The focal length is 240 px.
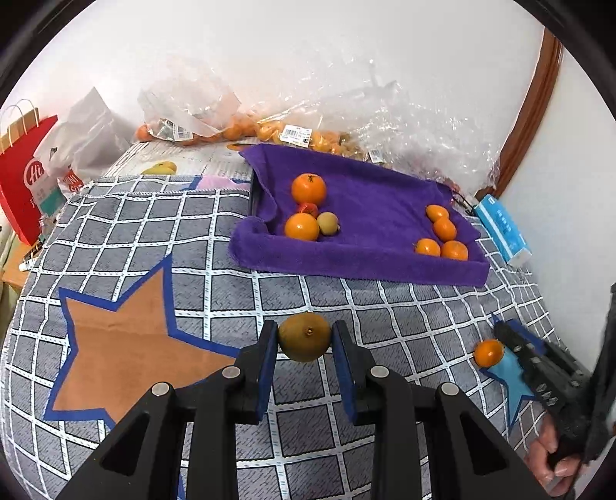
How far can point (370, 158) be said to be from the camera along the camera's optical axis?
404 mm

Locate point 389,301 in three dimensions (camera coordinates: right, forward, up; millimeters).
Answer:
(86, 227, -35)

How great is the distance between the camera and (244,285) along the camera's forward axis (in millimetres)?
196

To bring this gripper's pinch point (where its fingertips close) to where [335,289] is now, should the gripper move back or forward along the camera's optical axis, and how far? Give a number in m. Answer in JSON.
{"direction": "forward", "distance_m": 0.086}

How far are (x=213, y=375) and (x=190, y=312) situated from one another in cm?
11.3

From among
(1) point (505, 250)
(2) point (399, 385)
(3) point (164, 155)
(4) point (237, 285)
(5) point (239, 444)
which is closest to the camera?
(2) point (399, 385)

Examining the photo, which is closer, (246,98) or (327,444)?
(327,444)

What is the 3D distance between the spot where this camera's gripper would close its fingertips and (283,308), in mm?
65

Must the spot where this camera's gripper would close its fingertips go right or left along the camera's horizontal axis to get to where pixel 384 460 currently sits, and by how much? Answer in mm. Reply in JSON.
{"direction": "right", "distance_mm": 19}

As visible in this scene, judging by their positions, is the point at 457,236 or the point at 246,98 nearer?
the point at 457,236

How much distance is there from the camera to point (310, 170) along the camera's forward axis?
0.335 m

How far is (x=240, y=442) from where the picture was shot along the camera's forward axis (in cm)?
11.7

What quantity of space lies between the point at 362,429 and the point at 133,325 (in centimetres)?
18.8

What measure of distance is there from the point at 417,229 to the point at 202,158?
346mm

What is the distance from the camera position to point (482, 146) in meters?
0.418

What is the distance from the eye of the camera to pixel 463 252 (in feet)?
0.864

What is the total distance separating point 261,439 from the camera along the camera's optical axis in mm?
122

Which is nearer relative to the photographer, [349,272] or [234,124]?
[349,272]

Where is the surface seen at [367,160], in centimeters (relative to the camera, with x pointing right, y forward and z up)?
(12.1, 40.5, 20.2)

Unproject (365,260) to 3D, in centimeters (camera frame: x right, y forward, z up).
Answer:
(5.8, 21.5, 0.6)

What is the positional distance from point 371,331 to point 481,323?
0.174m

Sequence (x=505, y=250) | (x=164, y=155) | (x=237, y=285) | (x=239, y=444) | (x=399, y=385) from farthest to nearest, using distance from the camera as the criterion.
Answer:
(x=505, y=250) > (x=164, y=155) > (x=237, y=285) > (x=239, y=444) > (x=399, y=385)

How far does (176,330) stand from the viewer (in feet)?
0.509

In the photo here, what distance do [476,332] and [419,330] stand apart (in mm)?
95

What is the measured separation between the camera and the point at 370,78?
1.038ft

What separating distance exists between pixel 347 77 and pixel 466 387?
498 mm

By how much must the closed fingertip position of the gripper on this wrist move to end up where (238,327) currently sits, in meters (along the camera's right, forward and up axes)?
(-0.050, 0.041, -0.011)
